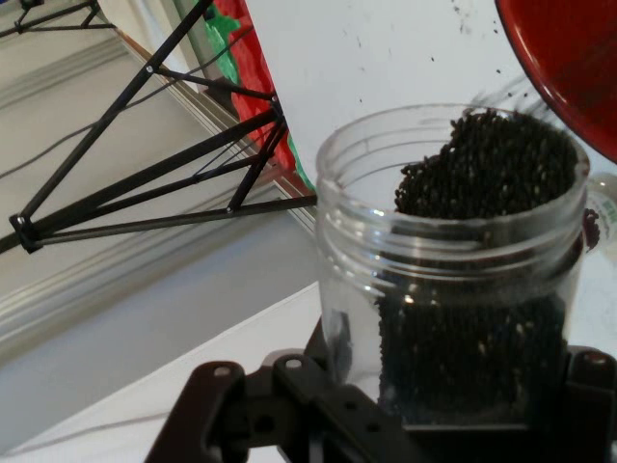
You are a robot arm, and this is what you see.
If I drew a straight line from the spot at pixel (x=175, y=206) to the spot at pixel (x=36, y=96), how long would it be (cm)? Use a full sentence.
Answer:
The straight-line distance between the spot at pixel (x=175, y=206) and the spot at pixel (x=36, y=96) is 140.9 centimeters.
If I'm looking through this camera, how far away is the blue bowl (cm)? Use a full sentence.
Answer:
I don't see the blue bowl anywhere in the frame.
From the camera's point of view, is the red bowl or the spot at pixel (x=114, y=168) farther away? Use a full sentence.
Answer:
In terms of distance to the camera, between the spot at pixel (x=114, y=168) and the red bowl the larger belongs to the spot at pixel (x=114, y=168).
